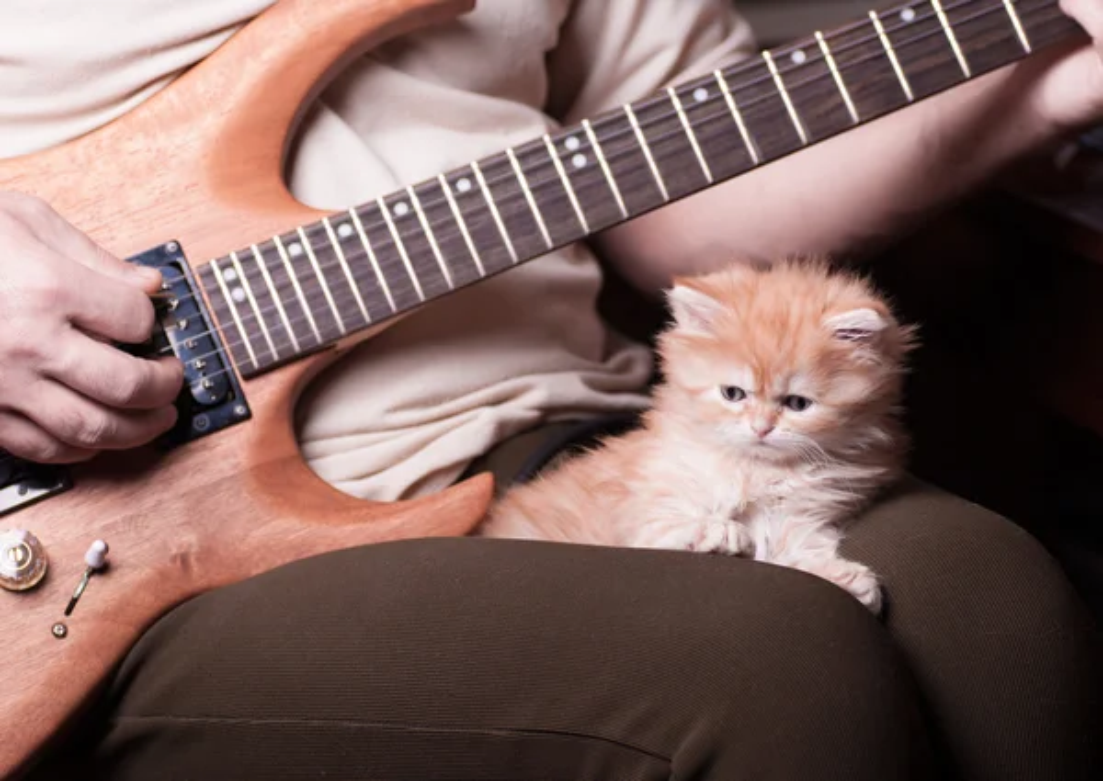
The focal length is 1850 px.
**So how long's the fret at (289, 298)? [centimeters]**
about 5.4 centimetres

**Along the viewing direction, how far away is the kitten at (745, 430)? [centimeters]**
about 84.4 centimetres

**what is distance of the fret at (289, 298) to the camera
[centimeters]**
about 87.1 centimetres

